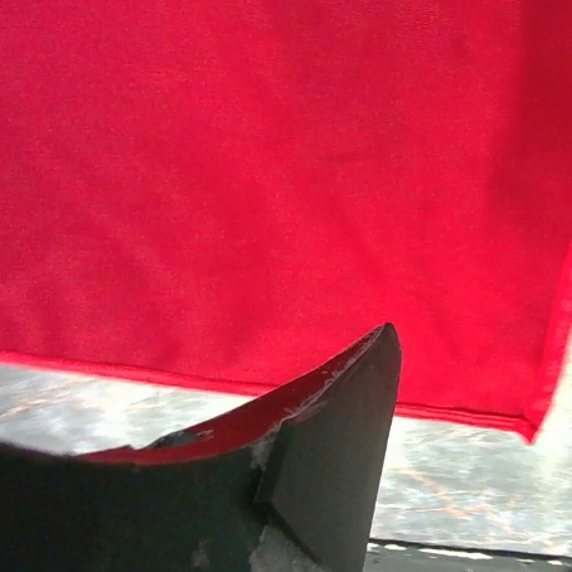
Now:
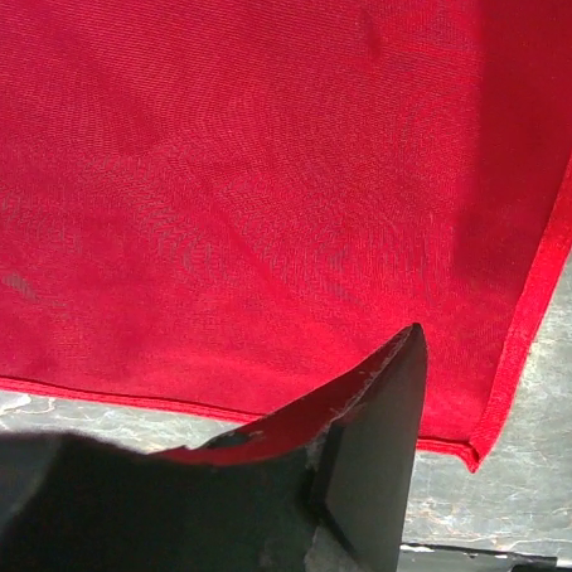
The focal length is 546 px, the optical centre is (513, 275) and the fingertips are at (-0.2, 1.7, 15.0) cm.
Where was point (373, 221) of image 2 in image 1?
[452, 198]
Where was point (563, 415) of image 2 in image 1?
out of view
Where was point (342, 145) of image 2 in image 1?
[432, 134]
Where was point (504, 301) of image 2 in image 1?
[553, 267]
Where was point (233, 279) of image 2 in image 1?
[336, 259]
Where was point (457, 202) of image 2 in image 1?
[516, 175]
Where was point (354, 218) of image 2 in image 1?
[438, 197]
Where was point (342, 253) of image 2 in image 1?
[426, 230]
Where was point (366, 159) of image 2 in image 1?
[449, 144]
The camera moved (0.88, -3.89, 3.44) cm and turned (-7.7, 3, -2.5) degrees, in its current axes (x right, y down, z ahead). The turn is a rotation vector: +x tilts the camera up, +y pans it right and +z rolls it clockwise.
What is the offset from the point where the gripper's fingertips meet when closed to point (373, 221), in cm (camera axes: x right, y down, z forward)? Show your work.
Same point in image 1: (452, 198)
Lens distortion: small
With the camera's turn undone = (452, 198) rotated by (7.7, -3, 2.5) degrees = (426, 117)
Disparity in y = 117 - 221 = -104 px
Pixels from centre = 117 - 275 = -158 px
Depth = (focal length * move down - pixels from centre * move ahead) / disparity = (546 * (-3.89) - (-158) * 3.44) / (-104) = (-2123.94 - (-543.52)) / (-104) = -1580.42 / (-104) = 15.2 cm
Right of the camera = (x - centre x) * depth / focal length = (373 - 513) * 15.2 / 546 = -3.9 cm
Down from the camera = (y - centre y) * depth / focal length = (221 - 275) * 15.2 / 546 = -1.5 cm
From the fingertips = (right, down, depth) - fingertips = (-3.9, -1.5, 15.2) - (-0.2, 1.7, 15.0) = (-3.7, -3.2, 0.2) cm
If I closed now, would that point be between the fingertips? no
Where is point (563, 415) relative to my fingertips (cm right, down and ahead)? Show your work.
Same point in image 1: out of view, so can't triangulate
Depth by eye: about 22.1 cm
Right of the camera = (x - centre x) * depth / focal length = (563 - 513) * 22.1 / 546 = 2.0 cm
Down from the camera = (y - centre y) * depth / focal length = (415 - 275) * 22.1 / 546 = 5.7 cm
From the fingertips = (right, down, depth) - fingertips = (2.0, 5.7, 22.1) - (-0.2, 1.7, 15.0) = (2.2, 4.0, 7.1) cm
If I closed now, would that point be between the fingertips? no
